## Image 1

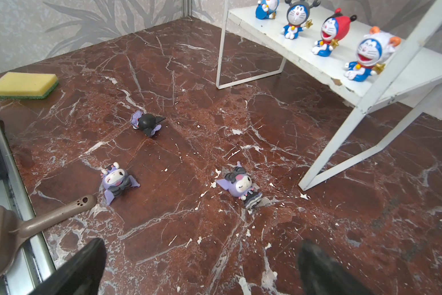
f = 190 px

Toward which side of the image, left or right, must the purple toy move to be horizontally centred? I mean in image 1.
Right.

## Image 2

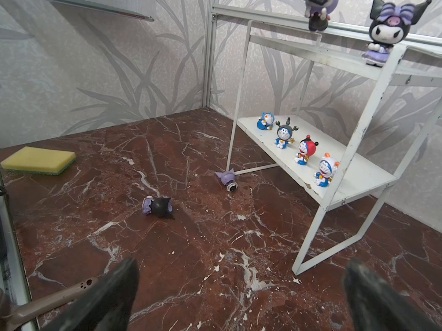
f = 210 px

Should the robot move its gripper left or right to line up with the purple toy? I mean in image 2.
Right.

